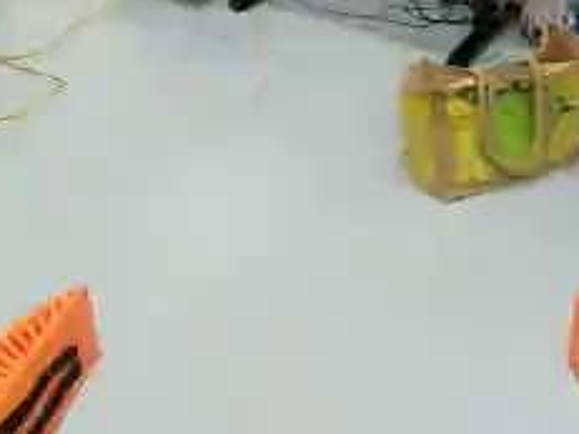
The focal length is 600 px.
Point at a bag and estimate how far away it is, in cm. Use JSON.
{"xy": [485, 129], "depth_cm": 144.7}
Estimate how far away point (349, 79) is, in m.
1.92
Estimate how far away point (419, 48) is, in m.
2.06
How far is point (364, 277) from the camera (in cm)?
130.4
